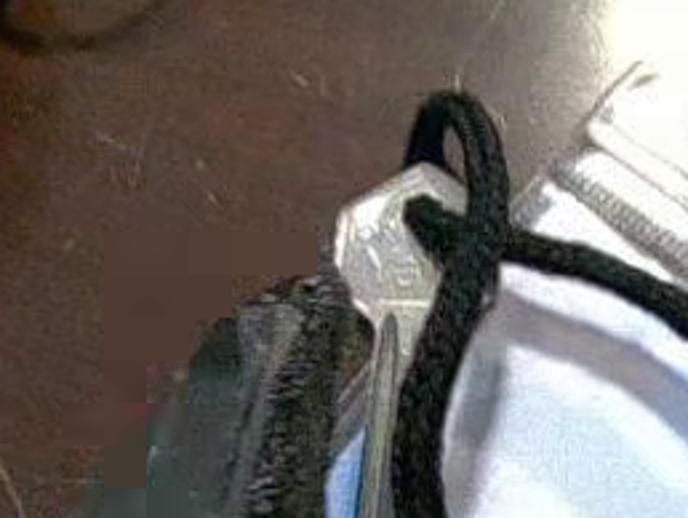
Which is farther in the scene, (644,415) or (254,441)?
(644,415)

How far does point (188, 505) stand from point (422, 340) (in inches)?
2.14

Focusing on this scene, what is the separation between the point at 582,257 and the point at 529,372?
0.017 m

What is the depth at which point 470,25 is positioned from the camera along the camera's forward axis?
17.3 cm

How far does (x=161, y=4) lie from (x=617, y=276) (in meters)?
0.094

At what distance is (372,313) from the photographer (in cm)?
14.2

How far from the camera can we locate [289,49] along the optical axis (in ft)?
0.583

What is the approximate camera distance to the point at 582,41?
0.546 feet

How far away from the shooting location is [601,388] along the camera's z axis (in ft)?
0.454

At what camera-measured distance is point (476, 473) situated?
0.136 m

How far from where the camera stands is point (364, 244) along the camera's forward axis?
0.493 feet

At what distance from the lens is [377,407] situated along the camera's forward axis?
0.135m

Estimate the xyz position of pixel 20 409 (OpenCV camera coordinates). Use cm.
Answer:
(-4.4, 2.0, 15.3)

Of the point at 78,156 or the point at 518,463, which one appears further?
the point at 78,156

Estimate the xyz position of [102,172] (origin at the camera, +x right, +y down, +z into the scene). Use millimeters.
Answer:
(-37, -14, 170)

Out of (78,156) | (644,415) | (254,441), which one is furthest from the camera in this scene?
(78,156)

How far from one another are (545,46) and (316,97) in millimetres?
37
